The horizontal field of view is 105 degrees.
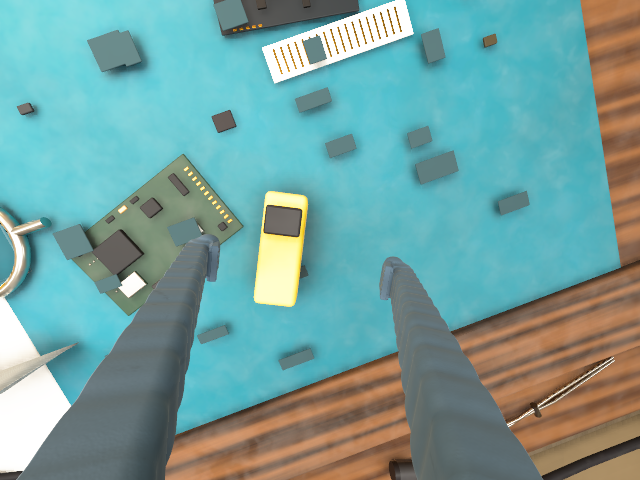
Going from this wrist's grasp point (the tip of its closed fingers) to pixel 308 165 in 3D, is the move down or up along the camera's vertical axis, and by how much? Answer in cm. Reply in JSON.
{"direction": "up", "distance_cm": 14.7}

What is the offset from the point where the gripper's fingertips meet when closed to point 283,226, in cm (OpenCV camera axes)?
(-2.8, -4.8, 3.4)

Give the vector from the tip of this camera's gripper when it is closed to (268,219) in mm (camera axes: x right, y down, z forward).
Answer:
(-48, -58, 33)

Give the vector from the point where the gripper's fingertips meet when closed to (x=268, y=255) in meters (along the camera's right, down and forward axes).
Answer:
(-0.050, -0.008, 0.043)

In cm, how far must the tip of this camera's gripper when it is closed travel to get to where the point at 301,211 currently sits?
7.7

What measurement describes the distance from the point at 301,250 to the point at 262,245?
0.054 metres

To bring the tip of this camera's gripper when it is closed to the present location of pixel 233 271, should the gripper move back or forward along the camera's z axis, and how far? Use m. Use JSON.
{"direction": "forward", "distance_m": 0.107}

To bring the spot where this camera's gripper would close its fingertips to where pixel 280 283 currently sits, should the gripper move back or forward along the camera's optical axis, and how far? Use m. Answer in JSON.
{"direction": "forward", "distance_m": 0.045}

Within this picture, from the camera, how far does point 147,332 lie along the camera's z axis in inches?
3.60

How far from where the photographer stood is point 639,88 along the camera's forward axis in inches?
16.37

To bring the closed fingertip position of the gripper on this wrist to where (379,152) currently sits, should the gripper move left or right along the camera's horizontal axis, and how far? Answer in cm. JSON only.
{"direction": "right", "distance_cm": 11.6}

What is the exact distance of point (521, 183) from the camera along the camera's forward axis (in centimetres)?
42.0

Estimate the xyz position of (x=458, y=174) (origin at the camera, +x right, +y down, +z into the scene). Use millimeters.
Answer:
(229, -108, 410)

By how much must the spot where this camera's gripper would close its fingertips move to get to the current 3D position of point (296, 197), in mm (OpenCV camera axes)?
(-11, -89, 41)

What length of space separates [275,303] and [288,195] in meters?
0.152

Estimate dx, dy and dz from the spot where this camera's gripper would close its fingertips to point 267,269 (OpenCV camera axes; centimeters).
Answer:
(-5.2, 1.1, 4.4)

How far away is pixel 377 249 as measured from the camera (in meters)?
0.419

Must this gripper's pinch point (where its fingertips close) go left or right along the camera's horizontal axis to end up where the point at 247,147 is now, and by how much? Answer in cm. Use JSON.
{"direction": "left", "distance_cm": 9.0}

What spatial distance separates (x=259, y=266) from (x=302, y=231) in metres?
0.077

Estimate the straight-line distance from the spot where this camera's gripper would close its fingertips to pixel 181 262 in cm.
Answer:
14.3
